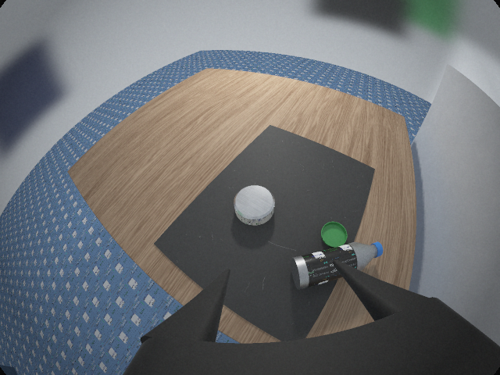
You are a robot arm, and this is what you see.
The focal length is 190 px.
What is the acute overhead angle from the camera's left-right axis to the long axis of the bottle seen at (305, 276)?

8°

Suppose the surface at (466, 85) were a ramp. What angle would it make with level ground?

90°

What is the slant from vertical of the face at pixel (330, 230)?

90°

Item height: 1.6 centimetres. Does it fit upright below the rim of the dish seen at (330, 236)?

no

